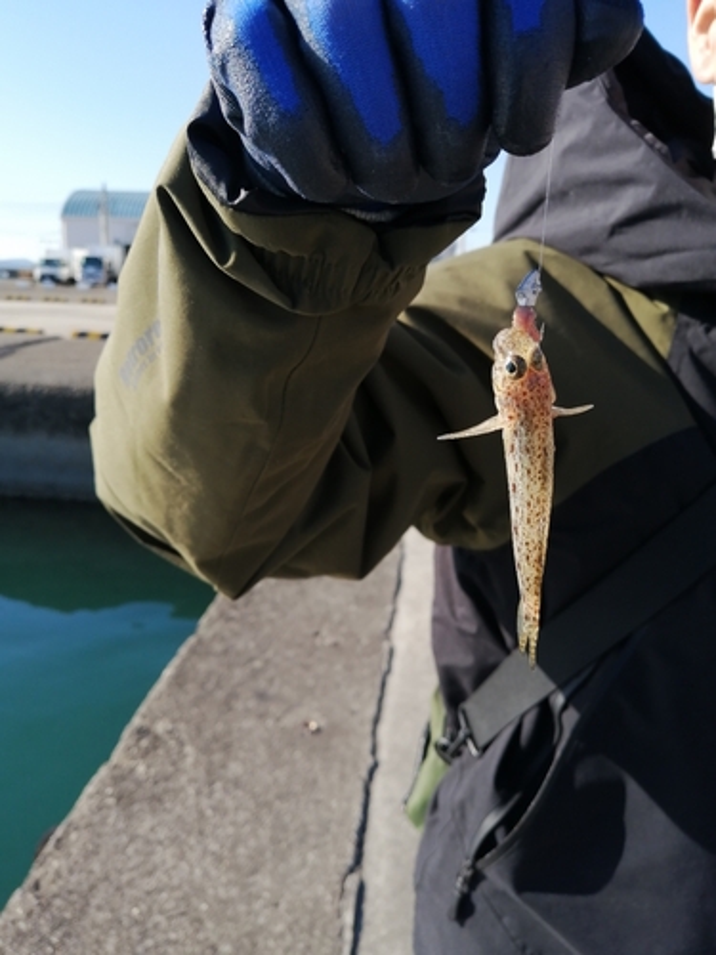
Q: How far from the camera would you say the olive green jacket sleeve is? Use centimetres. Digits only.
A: 69.5
